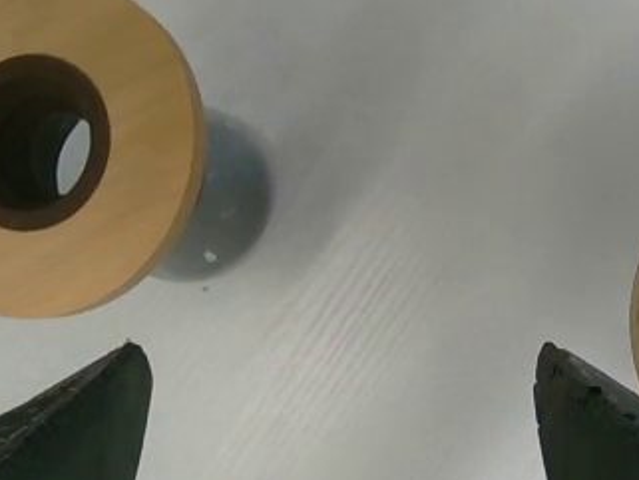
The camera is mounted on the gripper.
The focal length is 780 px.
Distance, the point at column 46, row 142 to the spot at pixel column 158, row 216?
0.074m
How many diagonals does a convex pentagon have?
A convex pentagon has five diagonals.
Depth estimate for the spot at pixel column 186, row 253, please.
0.406m
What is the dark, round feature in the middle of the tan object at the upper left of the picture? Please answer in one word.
Hole
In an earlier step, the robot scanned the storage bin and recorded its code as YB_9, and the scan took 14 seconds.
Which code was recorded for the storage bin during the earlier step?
YB_9
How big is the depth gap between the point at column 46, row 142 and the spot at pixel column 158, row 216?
0.045m
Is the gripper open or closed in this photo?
The gripper is open.
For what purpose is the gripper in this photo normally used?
Grasping and holding objects
